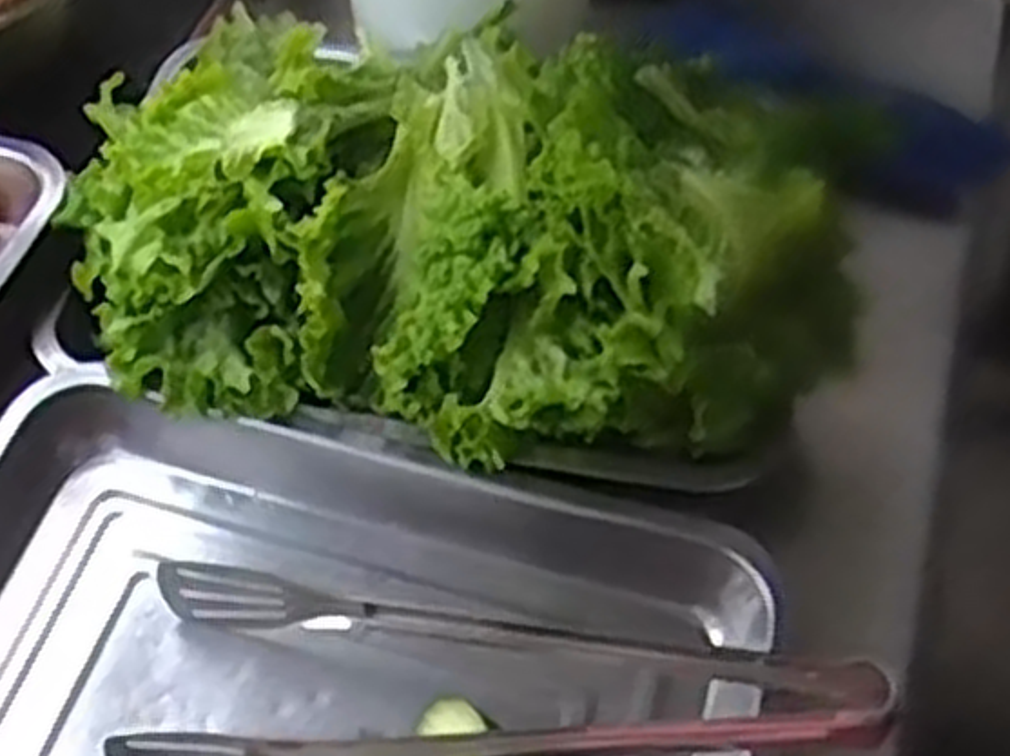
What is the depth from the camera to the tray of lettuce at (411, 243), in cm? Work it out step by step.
Opposite edges: (70, 183), (860, 320)
Actual size across the line of sight ≈ 37.0 cm
Apparent size = √((860 - 70)² + (320 - 183)²) = 802 px
Focal length ≈ 1380 px
Distance from the camera = focal length × actual size / apparent size = 1380 × 37.0 / 802 = 63.7 cm
